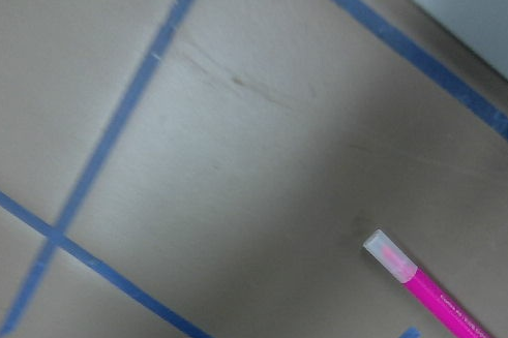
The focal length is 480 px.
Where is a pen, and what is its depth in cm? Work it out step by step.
Position in the image: (441, 315)
Opposite edges: (431, 314), (449, 295)
Size in the image = sqrt((449 - 431)^2 + (314 - 295)^2) = 26 px
Real size: about 1.7 cm
Depth = focal length * real size / size in the image = 480 * 1.7 / 26 = 31.4 cm
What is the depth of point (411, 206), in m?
0.31
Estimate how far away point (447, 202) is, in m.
0.30
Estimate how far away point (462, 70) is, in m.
0.28
